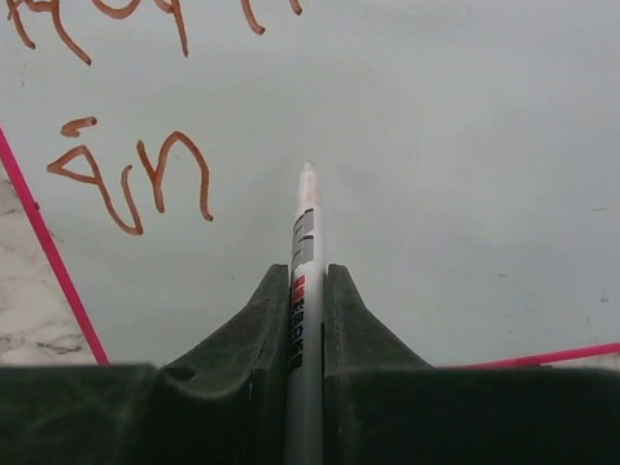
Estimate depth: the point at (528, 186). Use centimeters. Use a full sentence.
Relative to the camera, the point at (528, 186) sits at a depth of 22.7 cm.
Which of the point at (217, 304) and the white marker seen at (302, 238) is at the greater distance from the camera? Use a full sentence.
In terms of distance to the camera, between the point at (217, 304) and the white marker seen at (302, 238) the larger belongs to the point at (217, 304).
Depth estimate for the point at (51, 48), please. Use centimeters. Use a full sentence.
The camera sees the point at (51, 48) at a depth of 21.0 cm.
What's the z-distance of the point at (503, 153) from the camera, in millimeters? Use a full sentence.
The z-distance from the camera to the point at (503, 153) is 221 mm.
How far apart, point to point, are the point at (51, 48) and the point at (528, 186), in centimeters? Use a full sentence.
Measured in 3D, the distance from the point at (51, 48) to the point at (528, 186) is 21.4 cm.
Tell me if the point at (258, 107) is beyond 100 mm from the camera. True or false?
true
